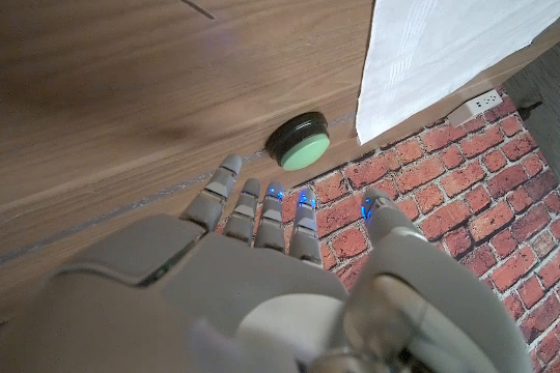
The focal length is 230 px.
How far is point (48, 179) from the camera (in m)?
0.170
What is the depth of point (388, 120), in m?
0.454
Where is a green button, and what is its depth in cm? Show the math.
Pixel: (301, 146)
Edge pixels: (274, 159), (326, 124)
Apparent size = √((326 - 274)² + (159 - 124)²) = 63 px
Physical size ≈ 7.7 cm
Depth = focal length · physical size / apparent size = 230 · 7.7 / 63 = 28.1 cm
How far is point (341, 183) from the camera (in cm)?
61.7
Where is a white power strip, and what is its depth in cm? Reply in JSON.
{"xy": [477, 104], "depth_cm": 68.2}
